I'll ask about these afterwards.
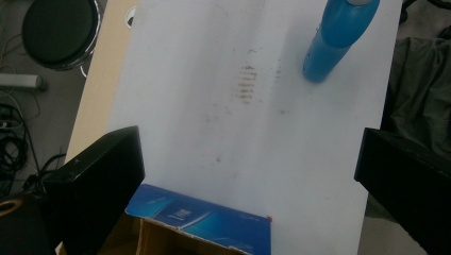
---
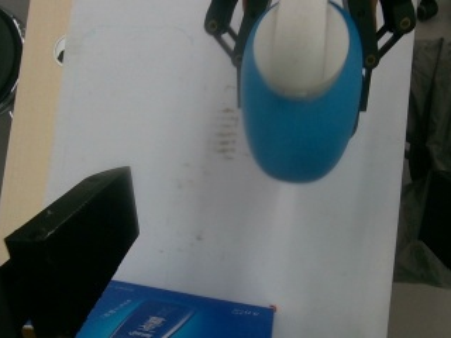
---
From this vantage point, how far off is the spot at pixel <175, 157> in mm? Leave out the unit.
441
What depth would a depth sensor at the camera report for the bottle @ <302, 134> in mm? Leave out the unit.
129
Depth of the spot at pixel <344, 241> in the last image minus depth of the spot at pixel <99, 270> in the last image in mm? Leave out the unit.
310
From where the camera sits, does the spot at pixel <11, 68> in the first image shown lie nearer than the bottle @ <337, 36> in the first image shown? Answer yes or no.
no
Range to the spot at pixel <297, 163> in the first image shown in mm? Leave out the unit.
402
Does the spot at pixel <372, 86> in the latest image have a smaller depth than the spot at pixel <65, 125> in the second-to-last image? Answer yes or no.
yes
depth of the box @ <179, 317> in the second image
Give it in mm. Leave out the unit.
351
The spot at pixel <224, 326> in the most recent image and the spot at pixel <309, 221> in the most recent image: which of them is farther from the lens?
spot at pixel <309, 221> in the most recent image
